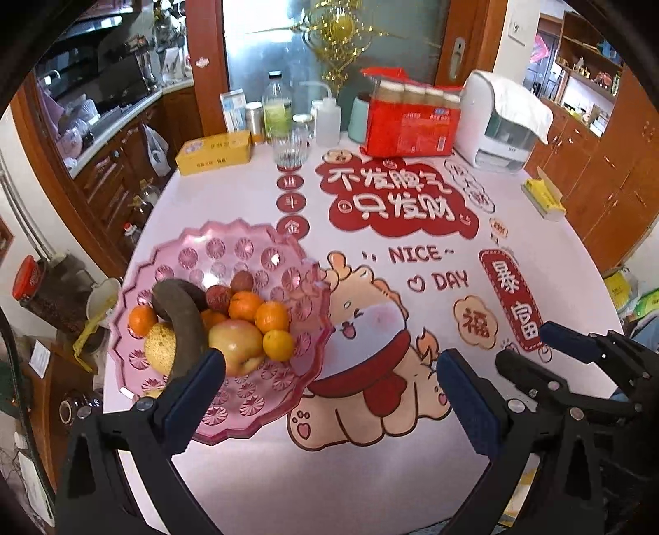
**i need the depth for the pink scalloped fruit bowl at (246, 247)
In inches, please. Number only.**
12.9

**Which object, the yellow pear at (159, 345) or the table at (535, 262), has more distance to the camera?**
table

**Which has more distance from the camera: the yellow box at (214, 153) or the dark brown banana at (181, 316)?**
yellow box

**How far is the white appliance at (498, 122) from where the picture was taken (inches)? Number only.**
17.9

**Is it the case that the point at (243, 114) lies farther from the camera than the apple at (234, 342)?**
yep

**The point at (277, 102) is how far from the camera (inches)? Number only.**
19.3

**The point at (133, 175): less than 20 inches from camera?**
nope

